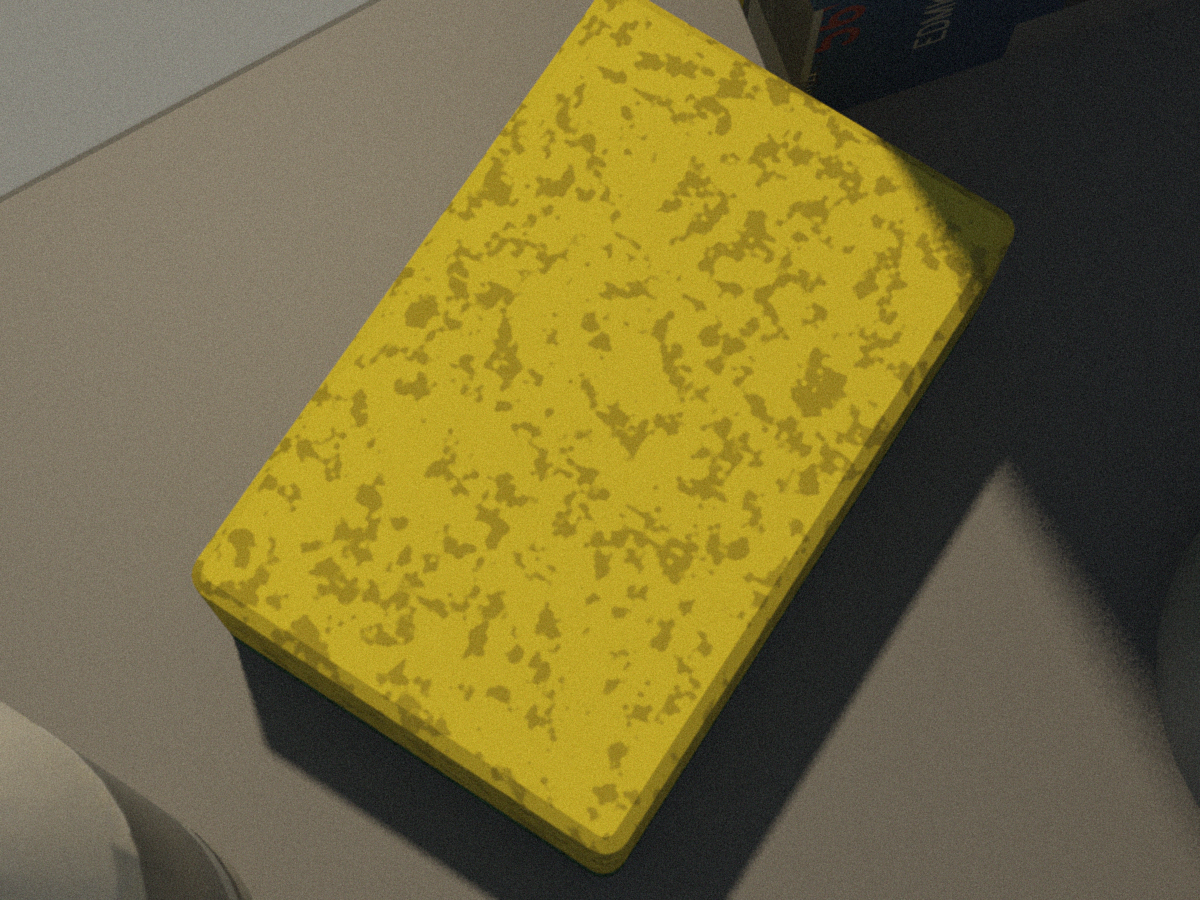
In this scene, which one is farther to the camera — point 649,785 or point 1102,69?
point 1102,69

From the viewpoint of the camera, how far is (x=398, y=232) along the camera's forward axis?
1.252 feet

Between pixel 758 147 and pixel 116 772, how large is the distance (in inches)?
5.31

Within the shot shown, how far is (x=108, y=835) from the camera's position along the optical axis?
24.1 cm

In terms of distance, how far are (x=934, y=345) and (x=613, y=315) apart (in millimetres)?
46

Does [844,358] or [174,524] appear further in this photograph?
[174,524]

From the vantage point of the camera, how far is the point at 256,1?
1.332 m

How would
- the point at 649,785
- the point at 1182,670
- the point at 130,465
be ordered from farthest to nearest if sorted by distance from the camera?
the point at 130,465
the point at 1182,670
the point at 649,785

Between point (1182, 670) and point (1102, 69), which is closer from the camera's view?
point (1182, 670)

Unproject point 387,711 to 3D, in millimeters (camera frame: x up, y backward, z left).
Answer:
(-36, -323, 29)

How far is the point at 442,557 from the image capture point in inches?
12.88

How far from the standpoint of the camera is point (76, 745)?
359 mm

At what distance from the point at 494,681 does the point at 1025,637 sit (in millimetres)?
90

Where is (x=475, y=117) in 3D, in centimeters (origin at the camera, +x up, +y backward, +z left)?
(5.5, -38.7, 2.0)

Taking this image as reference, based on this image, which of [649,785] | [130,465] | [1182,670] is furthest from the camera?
[130,465]

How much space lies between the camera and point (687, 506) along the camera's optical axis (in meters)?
0.329

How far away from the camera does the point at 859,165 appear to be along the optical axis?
0.343 m

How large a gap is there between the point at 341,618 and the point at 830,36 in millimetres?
115

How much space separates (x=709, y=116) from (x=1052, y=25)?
0.072 meters

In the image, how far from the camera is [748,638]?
32.5 cm

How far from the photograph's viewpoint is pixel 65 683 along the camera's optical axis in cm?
36.2

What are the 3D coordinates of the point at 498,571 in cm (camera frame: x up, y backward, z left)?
(-1.7, -32.7, 1.4)

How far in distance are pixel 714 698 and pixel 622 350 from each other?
0.051 m
